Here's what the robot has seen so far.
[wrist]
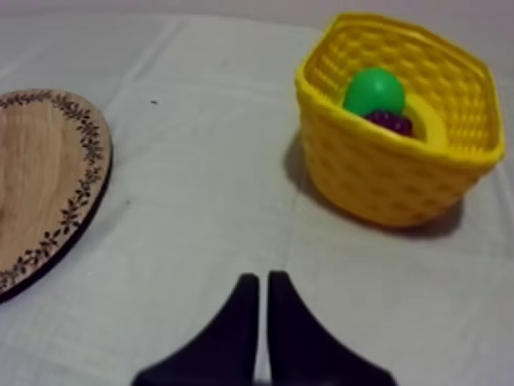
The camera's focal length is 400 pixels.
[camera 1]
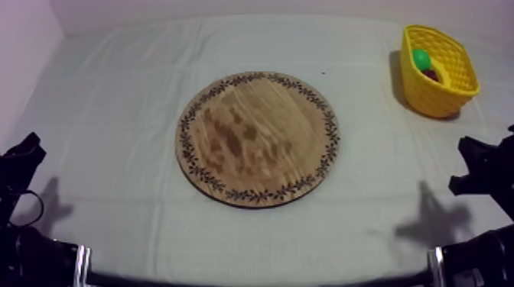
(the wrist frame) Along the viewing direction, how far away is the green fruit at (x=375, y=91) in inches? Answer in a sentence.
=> It's about 14.8 inches away.
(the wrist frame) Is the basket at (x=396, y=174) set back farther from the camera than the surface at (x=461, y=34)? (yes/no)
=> No
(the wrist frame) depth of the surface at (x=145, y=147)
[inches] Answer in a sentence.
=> The depth is 15.1 inches.
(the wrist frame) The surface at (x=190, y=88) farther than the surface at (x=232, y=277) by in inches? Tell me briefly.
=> Close to 6.4 inches.
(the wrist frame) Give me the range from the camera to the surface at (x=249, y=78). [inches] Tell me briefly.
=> Estimated at 18.8 inches.
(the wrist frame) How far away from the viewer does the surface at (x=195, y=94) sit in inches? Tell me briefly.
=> Roughly 17.6 inches.
